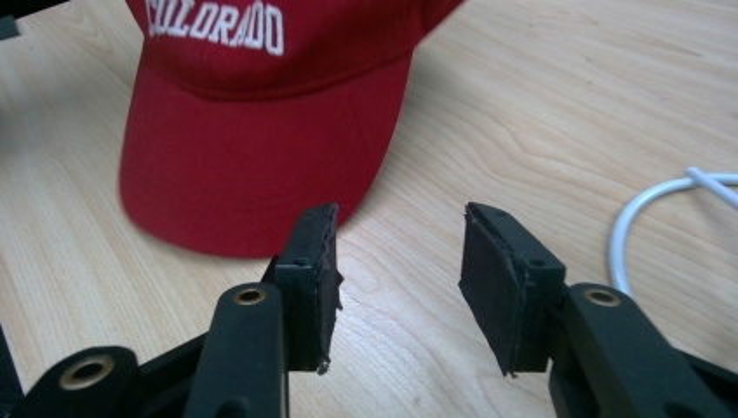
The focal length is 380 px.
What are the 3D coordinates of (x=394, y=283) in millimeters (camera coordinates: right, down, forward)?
(12, 33, 169)

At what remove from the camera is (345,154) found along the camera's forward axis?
0.19 m

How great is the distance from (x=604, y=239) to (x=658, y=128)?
0.09 meters

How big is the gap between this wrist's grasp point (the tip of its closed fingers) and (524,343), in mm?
48

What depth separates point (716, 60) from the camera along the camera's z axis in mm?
253

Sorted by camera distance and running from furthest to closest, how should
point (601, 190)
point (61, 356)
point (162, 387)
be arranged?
point (601, 190), point (61, 356), point (162, 387)

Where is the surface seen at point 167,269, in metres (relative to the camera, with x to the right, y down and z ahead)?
(-0.097, 0.029, 0.182)

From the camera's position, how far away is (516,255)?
0.246 feet

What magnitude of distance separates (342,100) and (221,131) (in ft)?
0.20

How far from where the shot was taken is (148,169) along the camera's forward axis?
19.4 centimetres

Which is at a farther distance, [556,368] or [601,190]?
[601,190]

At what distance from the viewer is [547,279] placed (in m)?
0.07

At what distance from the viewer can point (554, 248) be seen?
0.570 feet

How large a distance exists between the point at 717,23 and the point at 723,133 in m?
0.13

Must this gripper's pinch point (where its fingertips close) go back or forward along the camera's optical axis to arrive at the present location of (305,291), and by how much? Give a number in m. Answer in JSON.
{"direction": "back", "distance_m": 0.040}

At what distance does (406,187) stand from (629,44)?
21.2cm

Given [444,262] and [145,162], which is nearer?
[444,262]

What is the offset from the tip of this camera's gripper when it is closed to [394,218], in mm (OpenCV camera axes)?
(4, -2, 78)

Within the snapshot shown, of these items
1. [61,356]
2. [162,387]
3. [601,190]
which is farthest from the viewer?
[601,190]

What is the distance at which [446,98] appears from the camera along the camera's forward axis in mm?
247

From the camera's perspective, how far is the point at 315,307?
7.4 cm

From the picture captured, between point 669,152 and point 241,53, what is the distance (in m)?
0.23

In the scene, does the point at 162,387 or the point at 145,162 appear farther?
the point at 145,162

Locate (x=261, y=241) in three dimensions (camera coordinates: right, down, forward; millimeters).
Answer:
(-52, 16, 184)

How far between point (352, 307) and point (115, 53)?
1.017ft

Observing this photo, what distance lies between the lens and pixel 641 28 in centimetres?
28.3

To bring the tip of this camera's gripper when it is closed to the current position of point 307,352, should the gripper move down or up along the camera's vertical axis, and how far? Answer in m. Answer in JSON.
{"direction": "down", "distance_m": 0.022}
